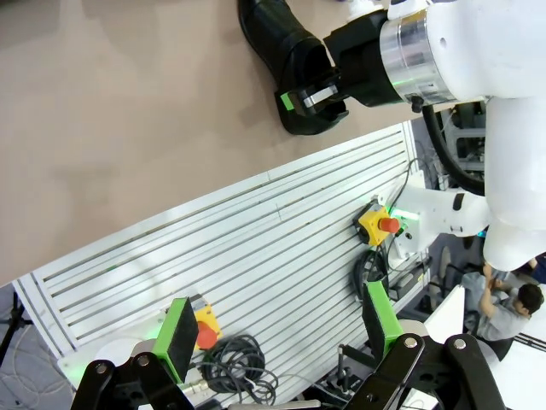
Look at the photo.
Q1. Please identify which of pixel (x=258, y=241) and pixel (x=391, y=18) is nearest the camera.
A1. Pixel (x=391, y=18)

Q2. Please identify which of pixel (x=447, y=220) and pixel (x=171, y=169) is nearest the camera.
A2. Pixel (x=171, y=169)

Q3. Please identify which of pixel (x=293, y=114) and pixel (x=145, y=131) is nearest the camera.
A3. Pixel (x=145, y=131)

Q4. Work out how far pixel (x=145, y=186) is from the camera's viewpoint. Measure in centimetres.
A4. 36.7 cm

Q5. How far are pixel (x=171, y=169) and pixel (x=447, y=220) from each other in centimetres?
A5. 65.8 cm

